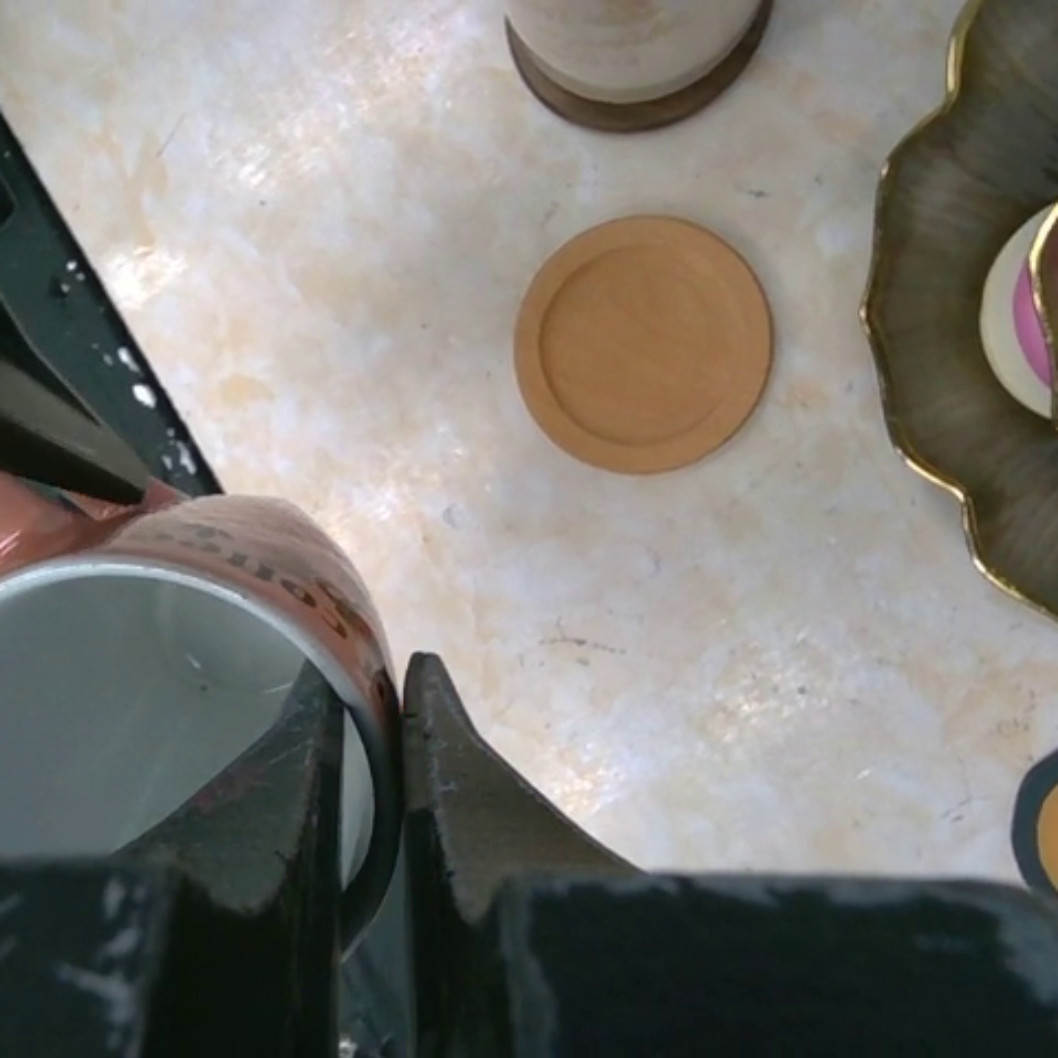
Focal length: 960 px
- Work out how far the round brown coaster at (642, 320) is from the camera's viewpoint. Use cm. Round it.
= 34
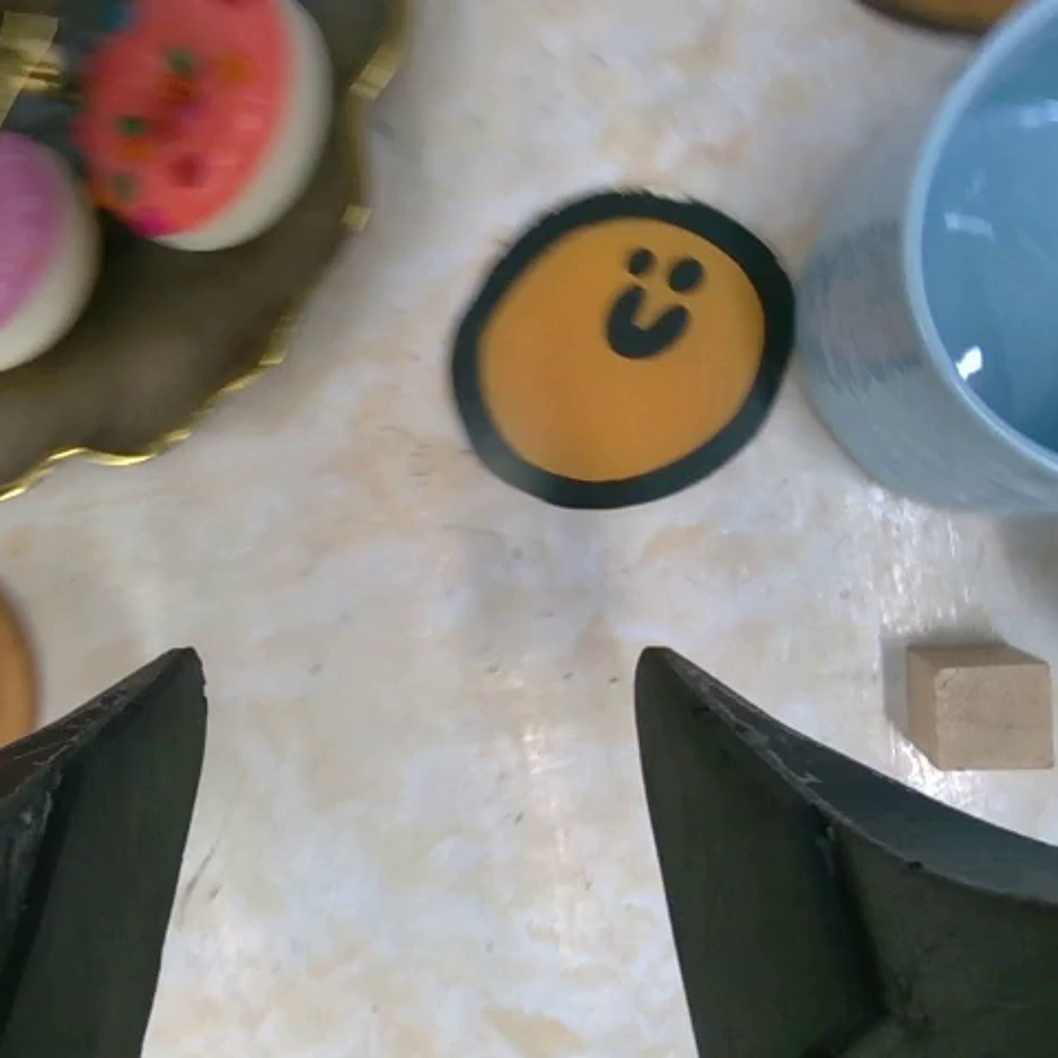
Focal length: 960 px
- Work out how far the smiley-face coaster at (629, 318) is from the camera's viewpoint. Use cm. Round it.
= 25
